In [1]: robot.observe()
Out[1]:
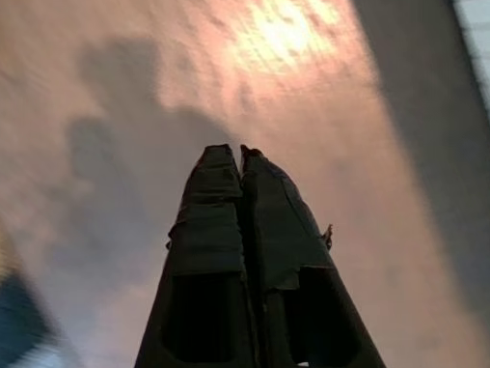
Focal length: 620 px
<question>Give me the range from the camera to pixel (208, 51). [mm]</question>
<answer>581</answer>
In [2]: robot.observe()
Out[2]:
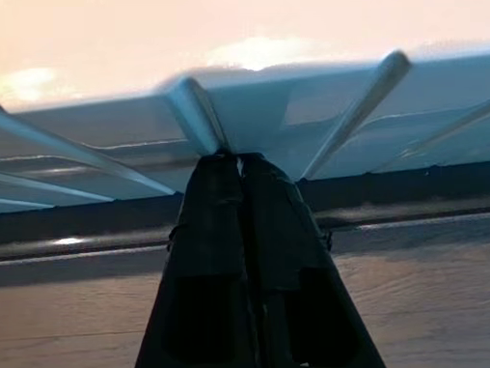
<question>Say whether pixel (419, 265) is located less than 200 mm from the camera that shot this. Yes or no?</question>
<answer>no</answer>
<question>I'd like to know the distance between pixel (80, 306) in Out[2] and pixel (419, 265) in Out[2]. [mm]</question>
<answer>268</answer>
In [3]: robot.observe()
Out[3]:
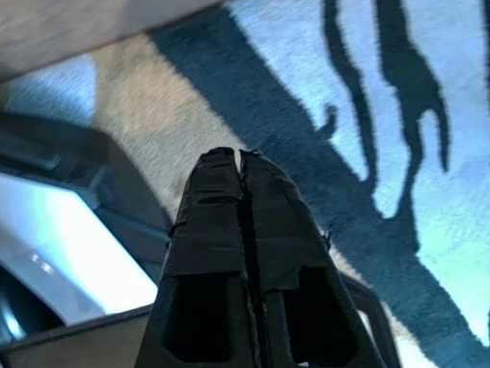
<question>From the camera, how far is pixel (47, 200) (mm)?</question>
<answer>496</answer>
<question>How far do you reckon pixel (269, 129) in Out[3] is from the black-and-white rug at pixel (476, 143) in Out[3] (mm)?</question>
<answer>284</answer>
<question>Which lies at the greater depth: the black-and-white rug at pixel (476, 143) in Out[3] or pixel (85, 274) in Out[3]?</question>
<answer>black-and-white rug at pixel (476, 143) in Out[3]</answer>
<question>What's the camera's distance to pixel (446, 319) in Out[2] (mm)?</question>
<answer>486</answer>
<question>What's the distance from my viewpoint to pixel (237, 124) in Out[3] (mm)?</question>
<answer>770</answer>
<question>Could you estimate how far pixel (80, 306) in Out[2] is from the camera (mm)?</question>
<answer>490</answer>
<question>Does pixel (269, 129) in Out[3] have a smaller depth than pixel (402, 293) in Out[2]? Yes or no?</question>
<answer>no</answer>
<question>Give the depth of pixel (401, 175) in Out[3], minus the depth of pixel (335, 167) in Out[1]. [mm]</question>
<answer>252</answer>
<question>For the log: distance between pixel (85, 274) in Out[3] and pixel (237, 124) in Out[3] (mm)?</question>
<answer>305</answer>
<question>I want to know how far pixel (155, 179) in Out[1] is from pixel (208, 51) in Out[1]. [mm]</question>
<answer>132</answer>
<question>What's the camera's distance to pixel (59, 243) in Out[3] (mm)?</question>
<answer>518</answer>
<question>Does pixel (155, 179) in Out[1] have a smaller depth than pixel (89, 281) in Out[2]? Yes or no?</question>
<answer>no</answer>
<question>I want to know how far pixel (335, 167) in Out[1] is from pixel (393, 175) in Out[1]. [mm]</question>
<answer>57</answer>
